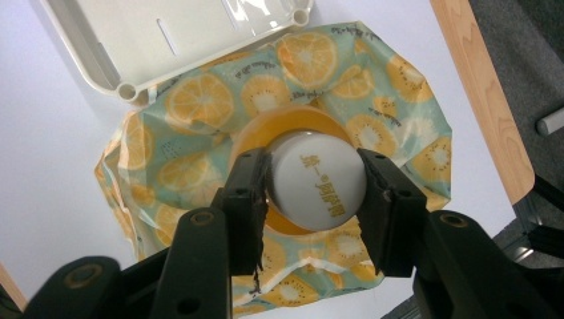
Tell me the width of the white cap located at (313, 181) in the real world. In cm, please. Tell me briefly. About 2.9 centimetres.
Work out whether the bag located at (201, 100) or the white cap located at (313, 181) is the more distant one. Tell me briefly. The farther one is the bag.
